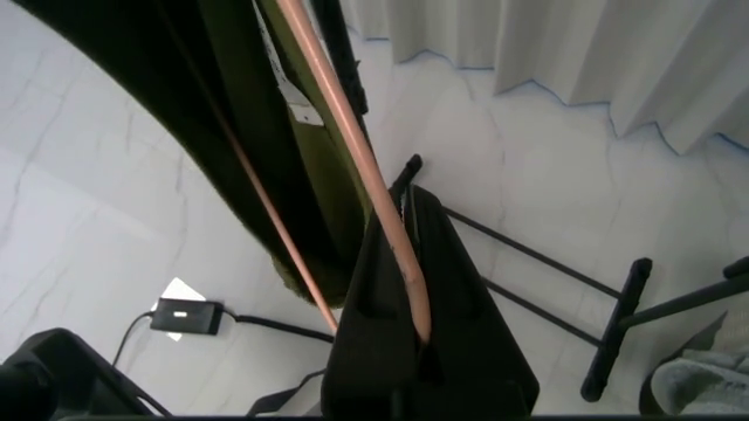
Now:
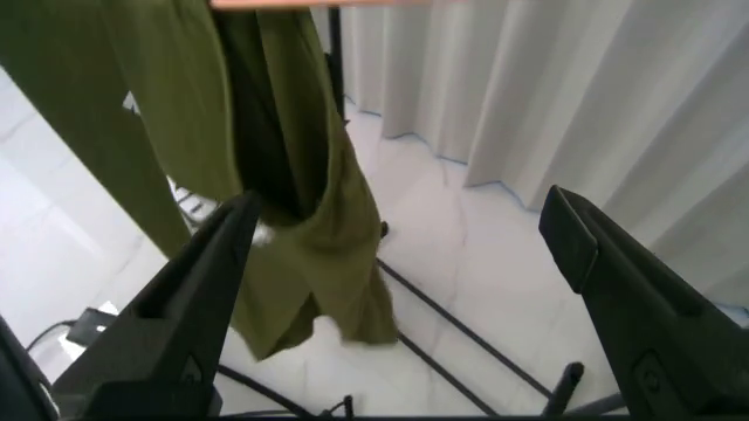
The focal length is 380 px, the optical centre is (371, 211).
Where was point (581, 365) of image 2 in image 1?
[648, 260]
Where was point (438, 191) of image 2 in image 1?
[466, 108]
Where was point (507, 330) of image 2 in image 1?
[564, 239]
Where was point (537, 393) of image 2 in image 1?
[605, 295]
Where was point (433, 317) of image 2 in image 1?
[485, 241]
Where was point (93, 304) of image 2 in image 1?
[163, 293]
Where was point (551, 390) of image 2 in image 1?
[619, 289]
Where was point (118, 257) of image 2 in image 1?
[171, 245]
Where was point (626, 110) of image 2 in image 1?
out of view
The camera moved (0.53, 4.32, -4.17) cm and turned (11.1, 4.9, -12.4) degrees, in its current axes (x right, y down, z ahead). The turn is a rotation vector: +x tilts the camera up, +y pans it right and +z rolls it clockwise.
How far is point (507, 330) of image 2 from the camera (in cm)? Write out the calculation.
Same point in image 1: (564, 239)
Lens distortion: small
With the camera's turn undone = (564, 239) rotated by (-11.1, -4.9, 12.4) degrees = (514, 350)
Parallax in y = 350 - 330 = 20 px
Pixels from centre = 350 - 211 = 139 px
Depth = (focal length × move down - pixels from centre × move ahead) / parallax = (380 × 4.32 - 139 × (-4.17)) / 20 = (1641.6 - (-579.63)) / 20 = 2221.23 / 20 = 111.1 cm
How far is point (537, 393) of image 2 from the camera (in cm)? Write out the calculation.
Same point in image 1: (605, 295)
Lens distortion: small
With the camera's turn undone = (605, 295) rotated by (-11.1, -4.9, 12.4) degrees = (546, 418)
Parallax in y = 418 - 393 = 25 px
Pixels from centre = 418 - 211 = 207 px
Depth = (focal length × move down - pixels from centre × move ahead) / parallax = (380 × 4.32 - 207 × (-4.17)) / 25 = (1641.6 - (-863.19)) / 25 = 2504.79 / 25 = 100.2 cm
